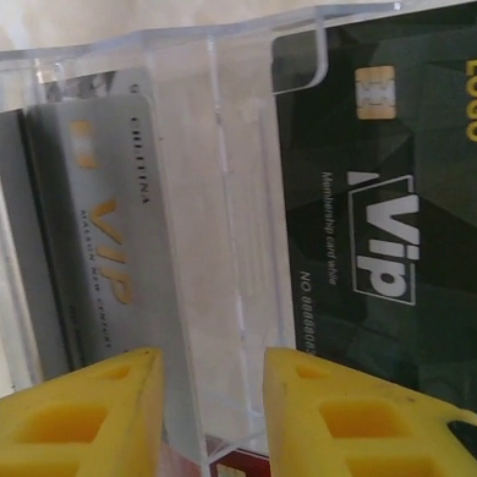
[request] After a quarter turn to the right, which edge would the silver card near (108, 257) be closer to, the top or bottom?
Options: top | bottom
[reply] top
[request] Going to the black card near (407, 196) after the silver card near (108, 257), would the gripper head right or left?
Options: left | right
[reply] right
